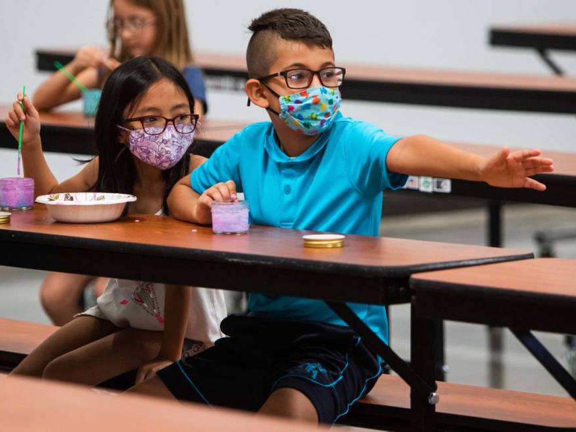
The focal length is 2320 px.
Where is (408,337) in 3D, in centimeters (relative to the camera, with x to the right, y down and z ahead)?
(57, 58, 1102)

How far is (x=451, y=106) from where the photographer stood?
34.5 feet

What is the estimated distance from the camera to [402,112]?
1582 centimetres

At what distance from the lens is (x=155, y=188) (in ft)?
20.4

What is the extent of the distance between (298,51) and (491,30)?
307 inches

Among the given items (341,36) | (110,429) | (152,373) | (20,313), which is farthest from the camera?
(341,36)

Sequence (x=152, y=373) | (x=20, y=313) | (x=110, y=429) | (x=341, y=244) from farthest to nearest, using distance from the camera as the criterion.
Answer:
(x=20, y=313), (x=152, y=373), (x=341, y=244), (x=110, y=429)

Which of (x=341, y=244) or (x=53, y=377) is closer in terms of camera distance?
(x=341, y=244)

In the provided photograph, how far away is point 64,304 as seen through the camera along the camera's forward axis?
27.2 ft

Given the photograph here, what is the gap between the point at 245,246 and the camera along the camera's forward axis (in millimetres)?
4915

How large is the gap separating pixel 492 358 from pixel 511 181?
5.58 metres

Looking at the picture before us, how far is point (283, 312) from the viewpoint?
5402 millimetres

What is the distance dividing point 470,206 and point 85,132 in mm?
8463

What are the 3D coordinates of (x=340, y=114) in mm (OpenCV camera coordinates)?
(131, -252, 5726)

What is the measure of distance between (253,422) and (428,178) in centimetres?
426

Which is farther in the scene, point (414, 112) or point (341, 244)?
point (414, 112)

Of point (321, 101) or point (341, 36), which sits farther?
point (341, 36)

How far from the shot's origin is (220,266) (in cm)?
479

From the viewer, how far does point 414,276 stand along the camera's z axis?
14.6 feet

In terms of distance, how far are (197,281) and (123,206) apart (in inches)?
31.6

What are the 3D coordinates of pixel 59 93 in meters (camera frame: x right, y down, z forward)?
(-0.92, -0.50, 9.40)

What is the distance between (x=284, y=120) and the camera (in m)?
5.51

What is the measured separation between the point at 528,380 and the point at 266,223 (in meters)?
4.09
